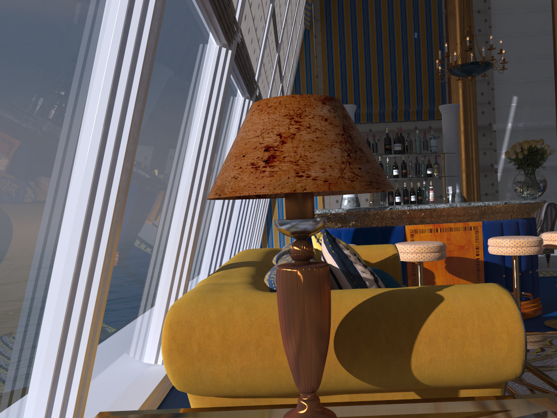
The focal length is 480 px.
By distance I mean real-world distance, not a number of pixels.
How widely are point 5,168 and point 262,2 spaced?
55.9ft

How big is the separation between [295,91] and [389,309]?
387 inches

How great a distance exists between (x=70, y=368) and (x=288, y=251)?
1.00 m

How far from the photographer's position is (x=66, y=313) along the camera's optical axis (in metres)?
1.68

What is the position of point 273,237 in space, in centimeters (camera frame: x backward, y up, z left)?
(-1073, -52, 33)

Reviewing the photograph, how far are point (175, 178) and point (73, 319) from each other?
1906cm

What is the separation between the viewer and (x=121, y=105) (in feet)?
5.49

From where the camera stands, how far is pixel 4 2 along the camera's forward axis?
19246mm

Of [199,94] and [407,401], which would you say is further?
[199,94]

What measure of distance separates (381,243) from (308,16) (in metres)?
7.17

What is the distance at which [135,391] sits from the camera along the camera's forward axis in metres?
2.75

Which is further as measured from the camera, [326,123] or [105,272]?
[105,272]

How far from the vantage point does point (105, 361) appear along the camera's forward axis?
2277 millimetres

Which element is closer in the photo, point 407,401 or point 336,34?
point 407,401

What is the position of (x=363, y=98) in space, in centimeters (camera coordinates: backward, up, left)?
(-1053, 252, -163)

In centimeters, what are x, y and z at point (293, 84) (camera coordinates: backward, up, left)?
(-1068, 286, -10)

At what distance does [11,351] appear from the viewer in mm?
18015

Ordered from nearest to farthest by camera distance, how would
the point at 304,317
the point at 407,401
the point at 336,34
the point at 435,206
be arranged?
the point at 304,317, the point at 407,401, the point at 435,206, the point at 336,34

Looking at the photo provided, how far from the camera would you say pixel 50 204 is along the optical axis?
1838 centimetres

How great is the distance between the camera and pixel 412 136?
549cm

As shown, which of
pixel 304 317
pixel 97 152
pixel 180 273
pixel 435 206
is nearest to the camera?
pixel 304 317

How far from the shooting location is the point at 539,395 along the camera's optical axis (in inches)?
51.2

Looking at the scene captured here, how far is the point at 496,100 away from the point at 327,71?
372cm
